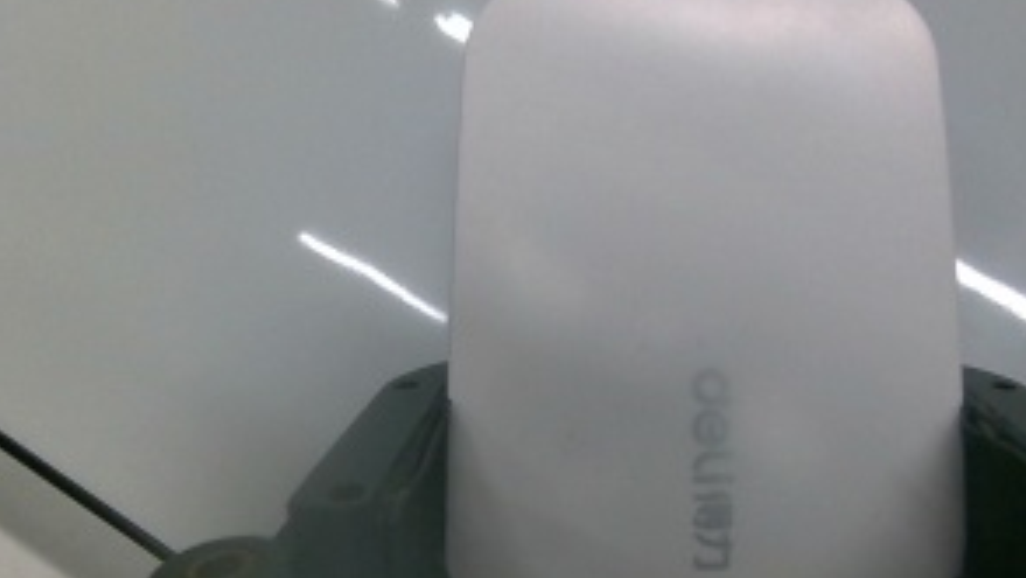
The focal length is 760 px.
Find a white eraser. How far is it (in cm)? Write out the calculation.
Location: (705, 464)
Edge pixels: (453, 376), (957, 376)
Size in the image = 957 - 453 = 504 px
True size ~ 5.8 cm
Depth = focal length * true size / size in the image = 760 * 5.8 / 504 = 8.7 cm
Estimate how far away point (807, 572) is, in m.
0.085
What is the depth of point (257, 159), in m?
0.153
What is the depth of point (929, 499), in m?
0.087
